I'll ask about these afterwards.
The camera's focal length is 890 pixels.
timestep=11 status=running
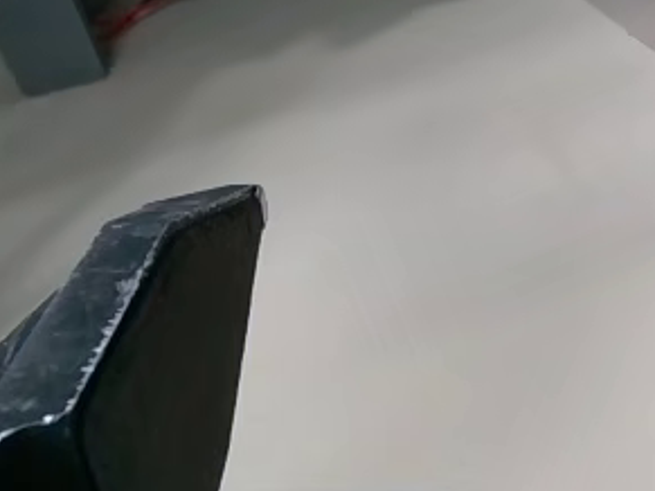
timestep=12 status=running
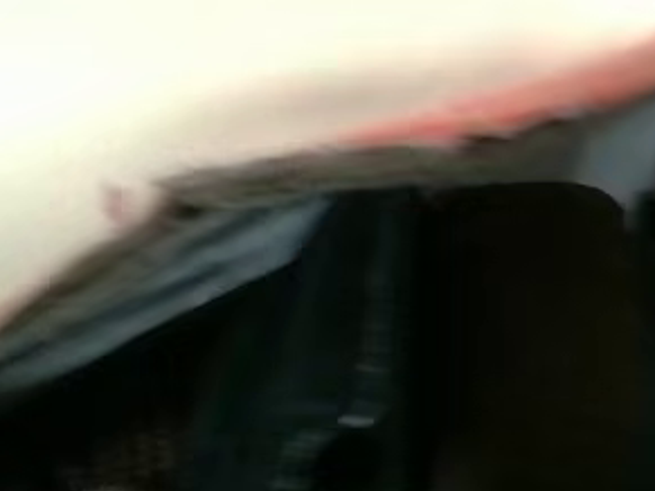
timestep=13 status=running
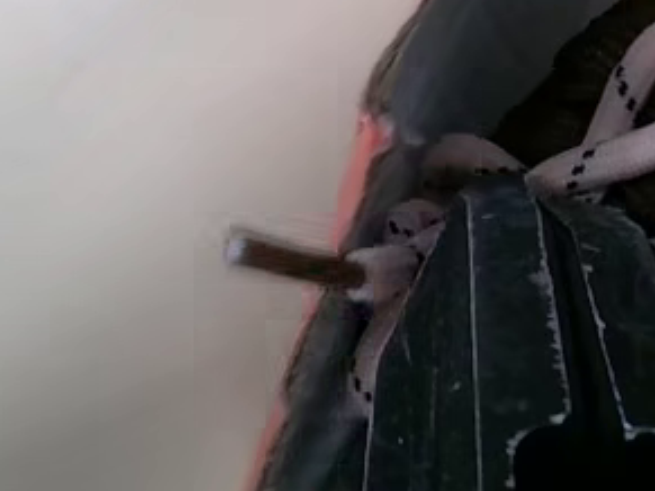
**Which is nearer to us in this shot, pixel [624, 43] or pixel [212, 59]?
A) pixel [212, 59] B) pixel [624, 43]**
B) pixel [624, 43]

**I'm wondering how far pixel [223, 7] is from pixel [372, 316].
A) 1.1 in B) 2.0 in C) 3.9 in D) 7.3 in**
C) 3.9 in

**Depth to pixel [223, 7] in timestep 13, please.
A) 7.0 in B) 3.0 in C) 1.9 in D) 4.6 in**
A) 7.0 in

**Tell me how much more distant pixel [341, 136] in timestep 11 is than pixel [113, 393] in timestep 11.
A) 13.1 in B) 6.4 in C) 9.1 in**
A) 13.1 in

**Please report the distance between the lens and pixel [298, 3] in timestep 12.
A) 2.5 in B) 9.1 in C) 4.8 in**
C) 4.8 in

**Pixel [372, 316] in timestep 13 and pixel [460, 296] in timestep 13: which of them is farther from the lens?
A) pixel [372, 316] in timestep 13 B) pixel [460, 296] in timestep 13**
A) pixel [372, 316] in timestep 13

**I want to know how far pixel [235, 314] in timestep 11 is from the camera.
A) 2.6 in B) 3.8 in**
B) 3.8 in

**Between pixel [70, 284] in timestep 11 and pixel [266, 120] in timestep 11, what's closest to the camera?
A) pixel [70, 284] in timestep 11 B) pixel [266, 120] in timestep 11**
A) pixel [70, 284] in timestep 11

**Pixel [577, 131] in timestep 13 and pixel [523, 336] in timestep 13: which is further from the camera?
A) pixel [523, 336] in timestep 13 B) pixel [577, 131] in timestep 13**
B) pixel [577, 131] in timestep 13

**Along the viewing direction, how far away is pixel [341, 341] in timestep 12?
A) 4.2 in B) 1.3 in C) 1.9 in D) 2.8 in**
D) 2.8 in

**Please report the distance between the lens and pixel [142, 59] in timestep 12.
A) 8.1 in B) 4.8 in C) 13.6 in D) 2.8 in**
B) 4.8 in

